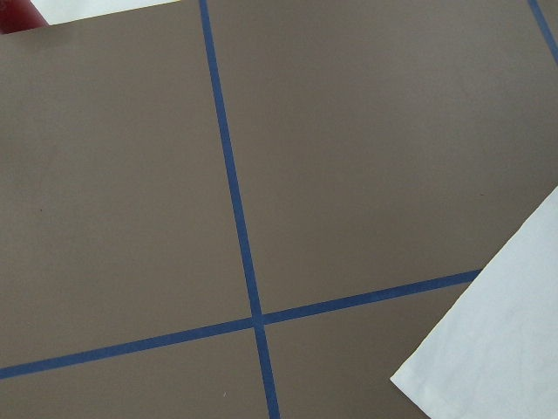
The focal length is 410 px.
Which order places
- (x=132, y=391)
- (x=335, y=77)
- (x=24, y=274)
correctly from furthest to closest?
(x=335, y=77) > (x=24, y=274) > (x=132, y=391)

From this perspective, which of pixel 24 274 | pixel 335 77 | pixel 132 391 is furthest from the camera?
pixel 335 77

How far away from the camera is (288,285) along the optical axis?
409 mm

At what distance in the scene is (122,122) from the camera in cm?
46.3

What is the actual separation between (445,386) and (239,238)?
24.3 centimetres

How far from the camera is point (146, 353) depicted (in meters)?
0.394

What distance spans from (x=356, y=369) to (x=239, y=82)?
33.6 cm

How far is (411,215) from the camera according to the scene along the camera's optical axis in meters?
0.425

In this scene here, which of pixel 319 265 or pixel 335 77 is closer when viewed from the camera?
pixel 319 265

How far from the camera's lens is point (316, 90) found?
469 mm

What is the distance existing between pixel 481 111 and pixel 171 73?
1.180ft

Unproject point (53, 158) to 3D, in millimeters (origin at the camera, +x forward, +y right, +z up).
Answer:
(453, -253, 60)

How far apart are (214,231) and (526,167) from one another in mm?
342

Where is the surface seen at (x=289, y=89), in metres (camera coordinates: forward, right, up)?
(0.470, 0.011, 0.142)

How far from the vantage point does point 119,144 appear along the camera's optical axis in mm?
456

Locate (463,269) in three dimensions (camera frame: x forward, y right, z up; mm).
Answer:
(409, 186, -58)

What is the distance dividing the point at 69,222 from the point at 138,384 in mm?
184

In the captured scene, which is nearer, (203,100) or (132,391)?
(132,391)

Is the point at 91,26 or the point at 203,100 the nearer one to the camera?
the point at 203,100

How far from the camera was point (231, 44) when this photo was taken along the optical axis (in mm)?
488

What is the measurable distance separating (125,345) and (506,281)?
38.3 cm

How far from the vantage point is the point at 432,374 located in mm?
382

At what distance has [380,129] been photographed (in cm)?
45.3
